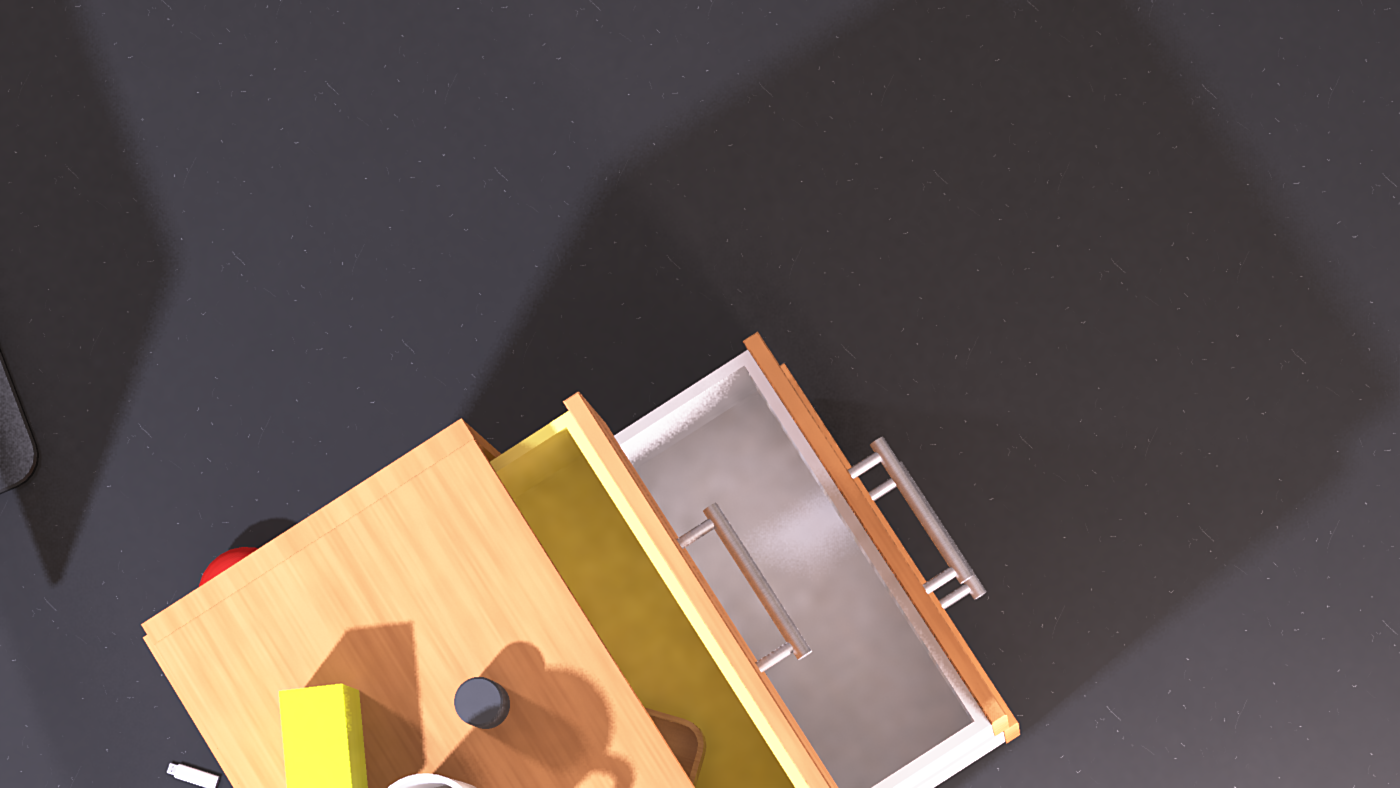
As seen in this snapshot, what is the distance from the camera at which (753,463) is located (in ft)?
8.874

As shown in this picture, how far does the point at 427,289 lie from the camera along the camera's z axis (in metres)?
2.939

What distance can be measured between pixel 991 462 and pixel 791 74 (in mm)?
346

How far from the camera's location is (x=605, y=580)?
8.303 ft

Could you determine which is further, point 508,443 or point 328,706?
point 508,443

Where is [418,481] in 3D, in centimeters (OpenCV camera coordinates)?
(-18.0, 5.6, 238.3)

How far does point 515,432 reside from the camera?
9.567 ft

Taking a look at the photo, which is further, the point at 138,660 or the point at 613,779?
the point at 138,660

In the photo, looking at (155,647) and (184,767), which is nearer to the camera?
(155,647)

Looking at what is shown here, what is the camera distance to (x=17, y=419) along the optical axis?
2.944m

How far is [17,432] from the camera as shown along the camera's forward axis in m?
2.943

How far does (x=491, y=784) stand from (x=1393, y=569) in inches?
32.63

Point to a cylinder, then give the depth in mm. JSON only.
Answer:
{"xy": [482, 703], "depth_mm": 2324}

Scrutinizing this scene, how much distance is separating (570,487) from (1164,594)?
0.549 m

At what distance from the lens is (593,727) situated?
2350 mm

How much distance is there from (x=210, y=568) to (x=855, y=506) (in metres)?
0.584

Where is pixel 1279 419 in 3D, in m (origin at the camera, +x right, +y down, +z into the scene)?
(0.446, 0.020, 2.863)

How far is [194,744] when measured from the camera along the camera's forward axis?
2.903 m
